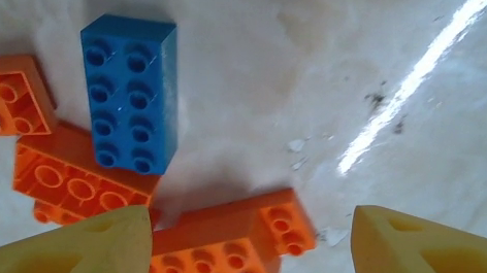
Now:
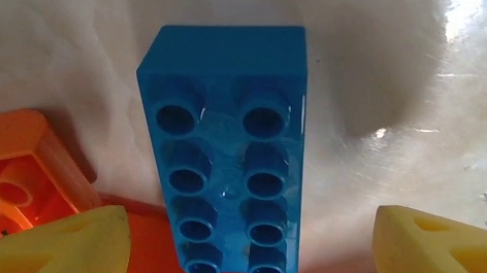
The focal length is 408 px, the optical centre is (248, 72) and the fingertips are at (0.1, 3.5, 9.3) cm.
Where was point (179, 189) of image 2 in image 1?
[94, 99]
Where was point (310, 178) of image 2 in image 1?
[184, 121]
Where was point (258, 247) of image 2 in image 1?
[137, 146]
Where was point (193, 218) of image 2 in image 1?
[102, 120]
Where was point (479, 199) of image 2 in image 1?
[284, 148]
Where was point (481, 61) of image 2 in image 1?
[270, 56]
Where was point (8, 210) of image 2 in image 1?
[1, 107]
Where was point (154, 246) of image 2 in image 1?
[83, 149]
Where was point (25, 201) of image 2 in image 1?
[12, 99]
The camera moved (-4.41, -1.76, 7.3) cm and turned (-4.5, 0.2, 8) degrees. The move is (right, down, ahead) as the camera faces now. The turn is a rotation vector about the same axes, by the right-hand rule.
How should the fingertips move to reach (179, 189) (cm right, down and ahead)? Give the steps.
Match in image 1: (94, 99)
Lens distortion: small
Corrected for the turn = (94, 99) rotated by (4.5, -0.2, -8) degrees = (96, 88)
Parallax in y = 88 - 189 = -101 px
Pixels from centre = 88 - 72 = 16 px
Depth = (focal length * move down - pixels from centre * move ahead) / parallax = (408 * (-1.76) - 16 * 7.3) / (-101) = (-718.08 - 116.8) / (-101) = -834.88 / (-101) = 8.3 cm
Right of the camera = (x - centre x) * depth / focal length = (179 - 248) * 8.3 / 408 = -1.4 cm
Down from the camera = (y - centre y) * depth / focal length = (189 - 72) * 8.3 / 408 = 2.4 cm
From the fingertips = (right, down, depth) - fingertips = (-1.4, 2.4, 8.3) - (0.1, 3.5, 9.3) = (-1.5, -1.1, -1.0) cm
Between the fingers? maybe
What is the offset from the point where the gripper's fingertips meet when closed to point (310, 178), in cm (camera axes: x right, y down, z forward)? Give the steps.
Match in image 1: (184, 121)
Lens distortion: small
Corrected for the turn = (184, 121) rotated by (4.5, -0.2, -8) degrees = (188, 97)
Parallax in x = 188 - 310 = -122 px
Pixels from centre = 188 - 248 = -60 px
Depth = (focal length * move right - pixels from centre * move ahead) / parallax = (408 * (-4.41) - (-60) * 7.3) / (-122) = (-1799.28 - (-438)) / (-122) = -1361.28 / (-122) = 11.2 cm
Right of the camera = (x - centre x) * depth / focal length = (310 - 248) * 11.2 / 408 = 1.7 cm
Down from the camera = (y - centre y) * depth / focal length = (178 - 72) * 11.2 / 408 = 2.9 cm
From the fingertips = (right, down, depth) - fingertips = (1.7, 2.9, 11.2) - (0.1, 3.5, 9.3) = (1.6, -0.6, 1.9) cm
Between the fingers? no
